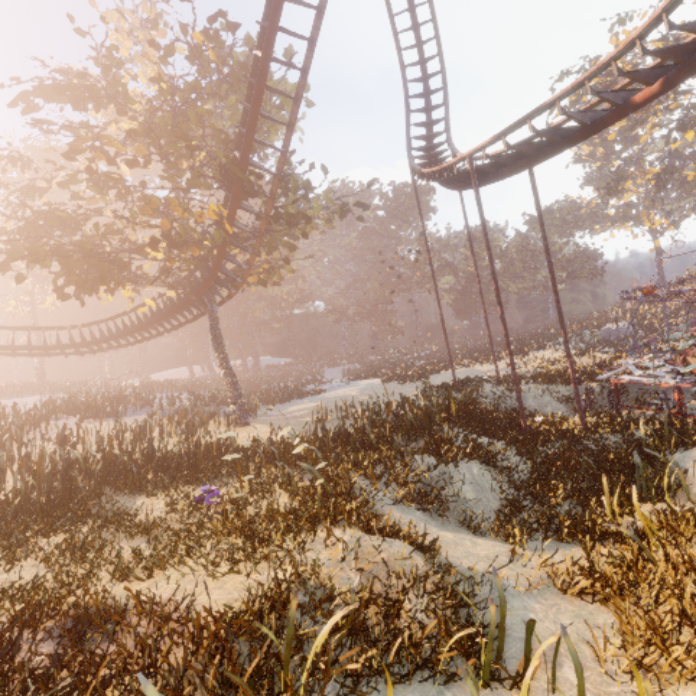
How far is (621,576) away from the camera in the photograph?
758 centimetres

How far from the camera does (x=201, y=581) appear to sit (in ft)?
22.8

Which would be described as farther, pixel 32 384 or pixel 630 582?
pixel 32 384

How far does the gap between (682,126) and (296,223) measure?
125 ft

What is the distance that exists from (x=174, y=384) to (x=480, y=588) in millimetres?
43583

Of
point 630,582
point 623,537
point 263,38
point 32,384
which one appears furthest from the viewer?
point 32,384

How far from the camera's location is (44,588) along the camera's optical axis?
6686mm

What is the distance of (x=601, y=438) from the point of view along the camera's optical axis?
46.4ft

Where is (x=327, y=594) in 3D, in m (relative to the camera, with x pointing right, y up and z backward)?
(-0.27, -3.19, -6.04)

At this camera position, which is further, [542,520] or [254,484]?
[254,484]

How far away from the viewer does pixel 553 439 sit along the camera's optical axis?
46.8ft

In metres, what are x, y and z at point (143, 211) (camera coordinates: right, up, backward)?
(-7.49, 5.01, -16.81)

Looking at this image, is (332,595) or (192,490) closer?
(332,595)

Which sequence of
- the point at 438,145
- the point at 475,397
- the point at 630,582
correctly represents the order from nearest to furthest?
the point at 630,582 < the point at 475,397 < the point at 438,145

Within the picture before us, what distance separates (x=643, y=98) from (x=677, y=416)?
929 cm

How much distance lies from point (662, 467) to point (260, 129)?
20.6 meters

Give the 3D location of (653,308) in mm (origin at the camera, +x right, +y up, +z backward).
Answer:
(32219, 4236, -48946)

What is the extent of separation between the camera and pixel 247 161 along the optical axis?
17.2m

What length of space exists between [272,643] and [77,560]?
15.5 ft

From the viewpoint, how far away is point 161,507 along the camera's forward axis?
11.4 meters

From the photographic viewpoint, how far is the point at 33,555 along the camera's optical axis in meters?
8.39

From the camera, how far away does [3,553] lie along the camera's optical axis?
8.38 m

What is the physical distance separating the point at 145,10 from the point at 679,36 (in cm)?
3823
